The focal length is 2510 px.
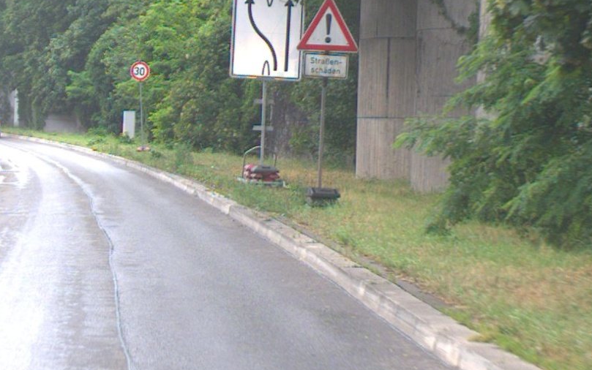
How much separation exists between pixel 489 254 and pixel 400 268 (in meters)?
1.78

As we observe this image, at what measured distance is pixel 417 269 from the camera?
21.0 meters

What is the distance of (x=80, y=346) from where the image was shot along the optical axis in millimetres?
15578

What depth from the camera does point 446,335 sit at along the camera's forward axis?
1593 cm

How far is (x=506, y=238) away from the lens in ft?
80.1

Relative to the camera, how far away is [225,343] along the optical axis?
52.0 feet

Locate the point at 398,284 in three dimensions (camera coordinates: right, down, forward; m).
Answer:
(0.78, 0.76, 19.30)

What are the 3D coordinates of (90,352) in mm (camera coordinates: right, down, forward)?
(-1247, 1008, 15176)

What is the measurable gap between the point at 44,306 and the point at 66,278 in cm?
273

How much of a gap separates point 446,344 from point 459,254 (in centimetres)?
687

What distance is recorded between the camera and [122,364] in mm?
14526

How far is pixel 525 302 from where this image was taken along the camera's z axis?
16.9m

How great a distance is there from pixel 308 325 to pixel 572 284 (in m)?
2.02

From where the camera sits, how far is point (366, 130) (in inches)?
2105

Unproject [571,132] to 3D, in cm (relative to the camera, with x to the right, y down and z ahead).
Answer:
(272, -51, 2489)

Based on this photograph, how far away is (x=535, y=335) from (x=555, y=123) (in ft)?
32.8

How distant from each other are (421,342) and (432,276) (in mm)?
3885

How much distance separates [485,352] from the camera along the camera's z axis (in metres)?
14.3
